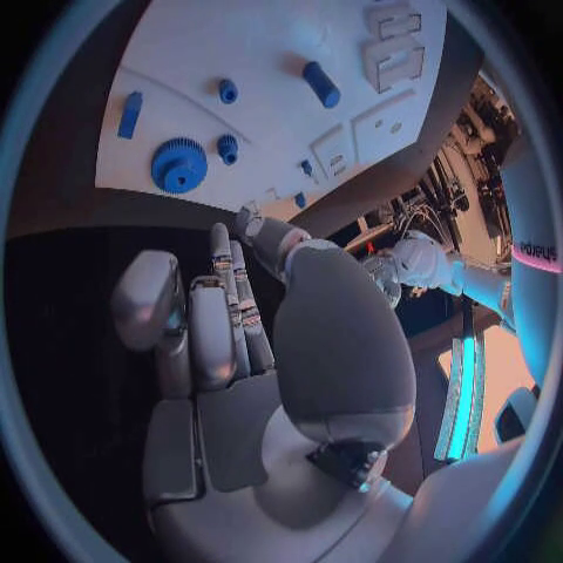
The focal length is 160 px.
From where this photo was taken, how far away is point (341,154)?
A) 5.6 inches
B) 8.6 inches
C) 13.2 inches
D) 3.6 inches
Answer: B
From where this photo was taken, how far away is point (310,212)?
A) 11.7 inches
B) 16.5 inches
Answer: B
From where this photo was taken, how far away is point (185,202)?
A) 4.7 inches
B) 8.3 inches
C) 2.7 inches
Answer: B
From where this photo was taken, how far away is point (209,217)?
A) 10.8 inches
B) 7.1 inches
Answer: A
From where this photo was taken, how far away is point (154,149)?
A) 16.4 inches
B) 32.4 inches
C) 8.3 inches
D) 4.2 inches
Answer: D
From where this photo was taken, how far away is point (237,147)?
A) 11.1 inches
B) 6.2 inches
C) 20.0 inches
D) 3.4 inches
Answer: B
